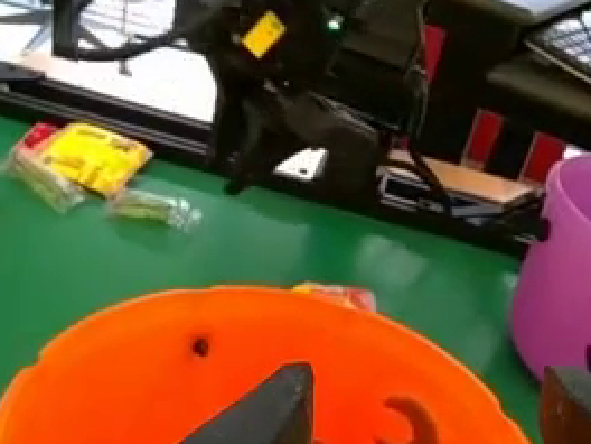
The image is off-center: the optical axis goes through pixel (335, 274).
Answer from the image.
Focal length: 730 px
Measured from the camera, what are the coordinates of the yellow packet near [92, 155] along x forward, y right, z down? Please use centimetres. (60.7, -20.3, -9.8)
